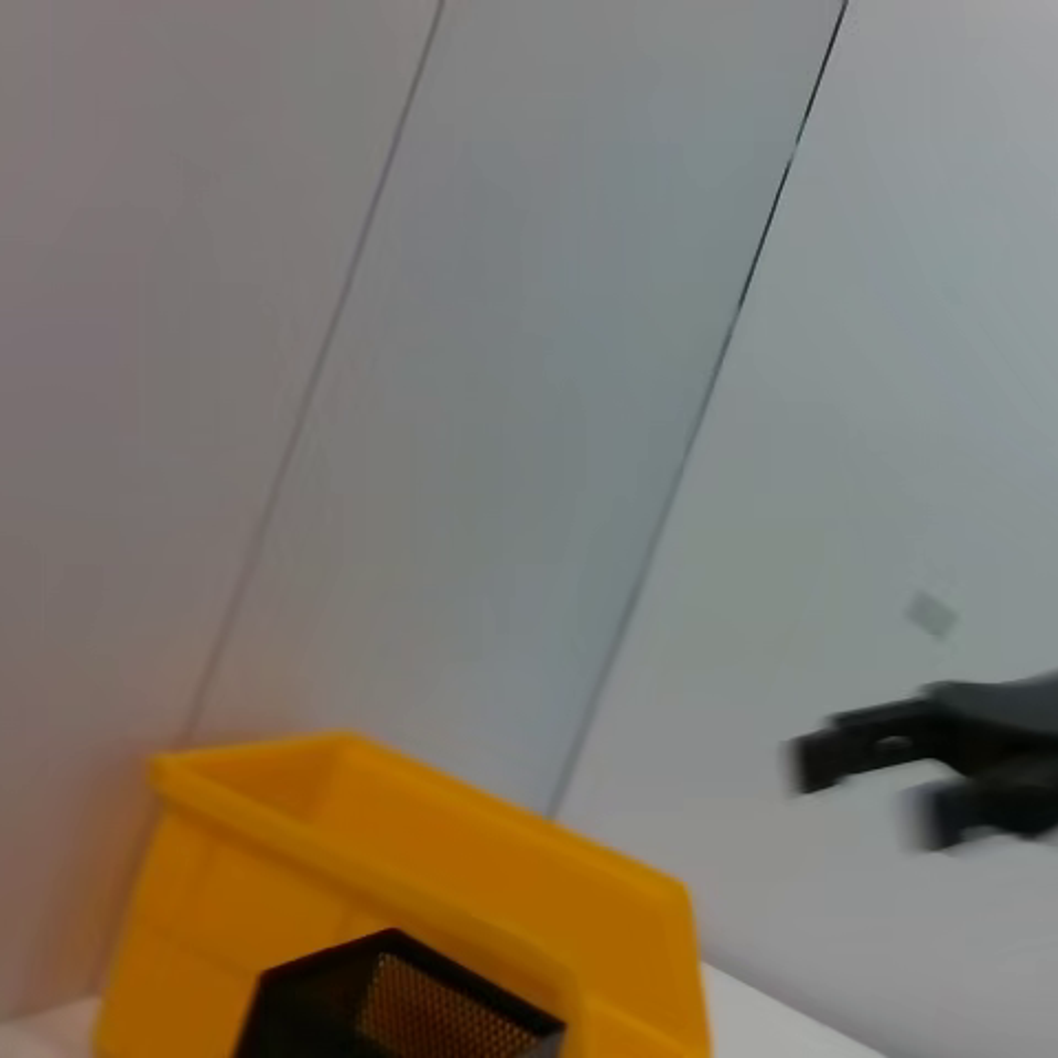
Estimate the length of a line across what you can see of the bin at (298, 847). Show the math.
Actual size ~ 22.1 cm
Edge pixels: (135, 895), (686, 895)
Size in the image = 686 - 135 = 551 px
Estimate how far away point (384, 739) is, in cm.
69.4
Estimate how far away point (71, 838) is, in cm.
51.4
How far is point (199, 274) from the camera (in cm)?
47.3
